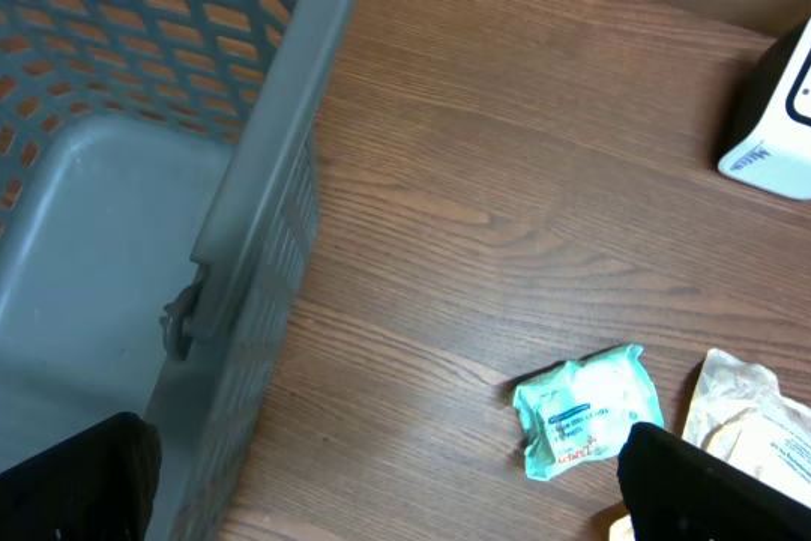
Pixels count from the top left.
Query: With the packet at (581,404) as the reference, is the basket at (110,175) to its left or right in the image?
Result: left
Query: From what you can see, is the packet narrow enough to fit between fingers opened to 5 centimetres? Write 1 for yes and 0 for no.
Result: 0
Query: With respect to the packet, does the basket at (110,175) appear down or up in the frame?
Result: up
